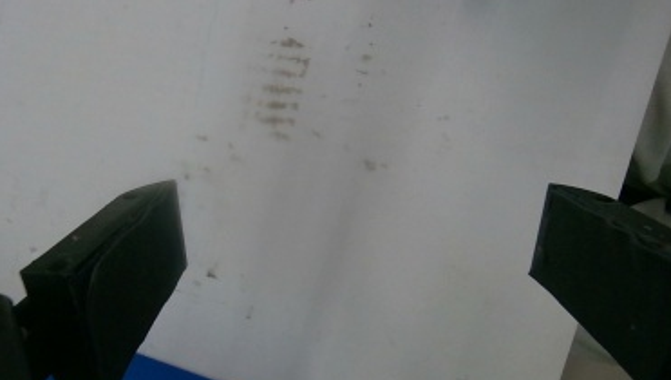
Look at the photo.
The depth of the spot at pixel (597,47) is 25.8cm.
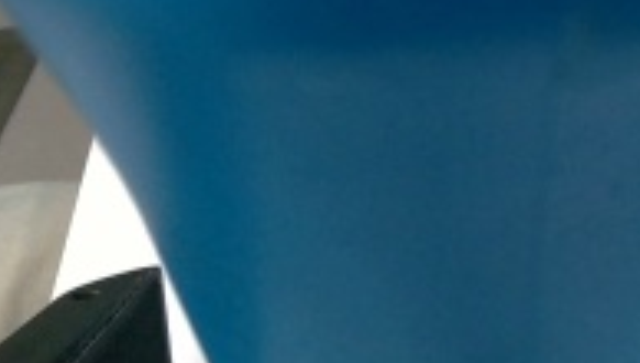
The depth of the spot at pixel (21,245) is 42.6cm.
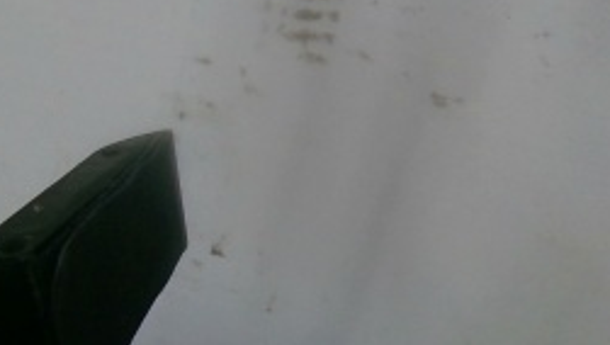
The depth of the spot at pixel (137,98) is 29.4cm.
